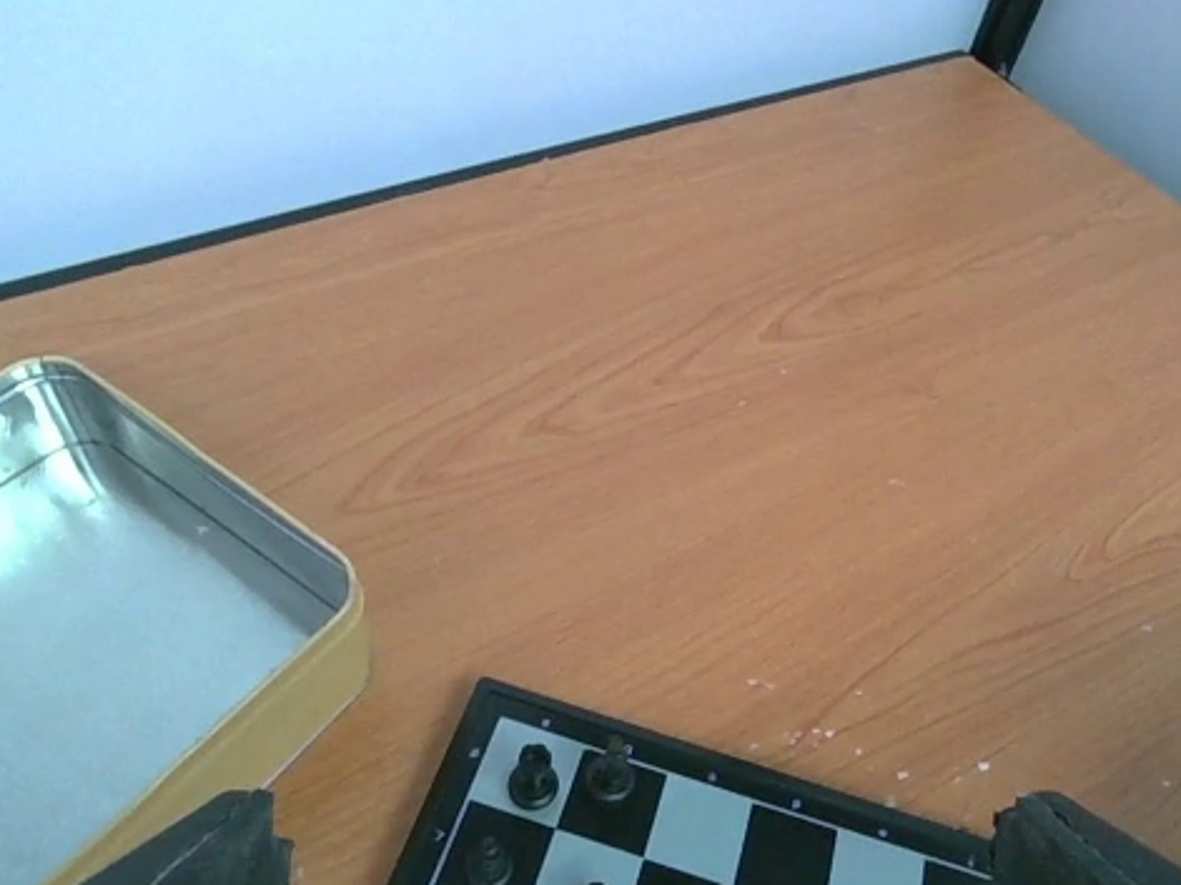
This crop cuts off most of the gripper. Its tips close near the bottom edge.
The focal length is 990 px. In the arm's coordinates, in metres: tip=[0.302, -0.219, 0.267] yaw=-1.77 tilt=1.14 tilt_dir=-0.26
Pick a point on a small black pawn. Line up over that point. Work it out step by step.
Small black pawn: pixel (532, 783)
Spot straight below the gripper: below the image
Error right in the image ≈ -0.008 m
Error up in the image ≈ 0.107 m
Image right, in the arm's axes = (cos(yaw), sin(yaw)) = (cos(-1.77), sin(-1.77)) = (-0.198, -0.980)
Image up, in the arm's axes = (-sin(yaw), cos(yaw)) = (0.980, -0.198)
Move = error right · image right + error up · image up = -0.008 · (-0.198, -0.980) + 0.107 · (0.980, -0.198) = (0.106, -0.013) m
Target = tip + move = (0.302, -0.219) + (0.106, -0.013) = (0.408, -0.232) m
Distance to move = √(0.106² + (-0.013)²) = 0.107 m
Lined up before moving (within 0.02 m)? 0.107 ≥ 0.02, so no
